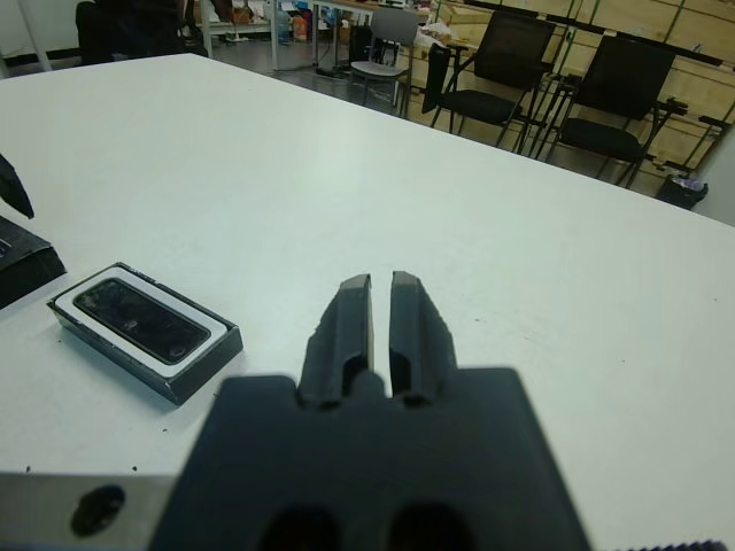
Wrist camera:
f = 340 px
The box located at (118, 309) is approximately 0.053 m in width.
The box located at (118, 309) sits 0.209 m from the camera.
